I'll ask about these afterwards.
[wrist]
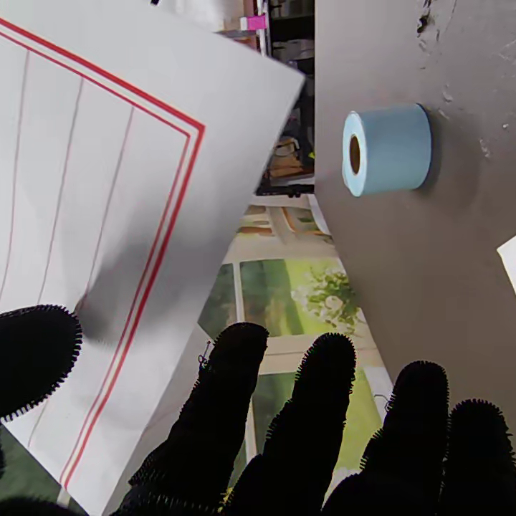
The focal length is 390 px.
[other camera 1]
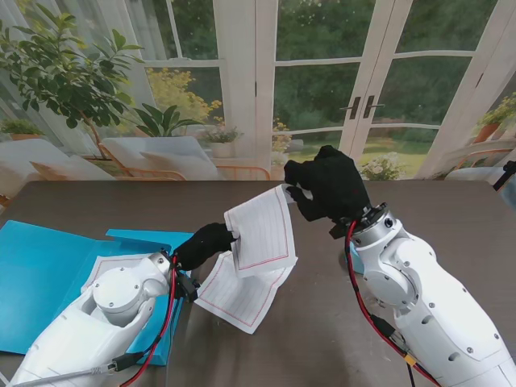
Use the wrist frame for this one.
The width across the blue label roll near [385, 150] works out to 93 mm.
